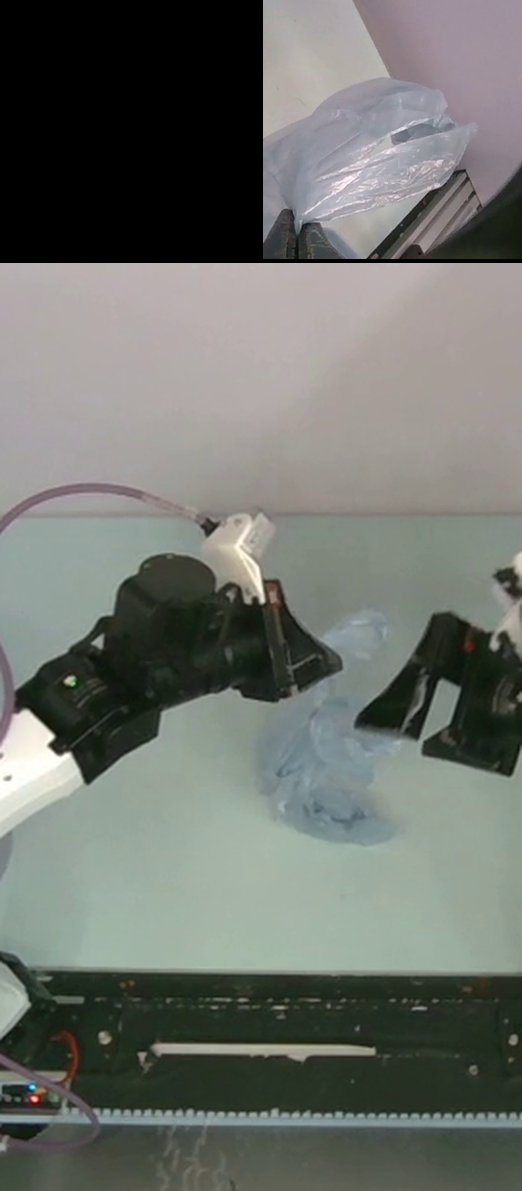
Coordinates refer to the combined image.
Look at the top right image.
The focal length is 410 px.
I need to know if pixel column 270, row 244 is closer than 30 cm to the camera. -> yes
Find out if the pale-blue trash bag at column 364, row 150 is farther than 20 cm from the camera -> no
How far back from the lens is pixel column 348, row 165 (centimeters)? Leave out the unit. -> 13.9
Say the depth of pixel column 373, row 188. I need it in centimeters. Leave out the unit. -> 14.2
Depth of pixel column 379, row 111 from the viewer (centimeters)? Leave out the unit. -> 15.2
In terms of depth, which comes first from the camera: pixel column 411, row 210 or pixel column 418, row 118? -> pixel column 418, row 118
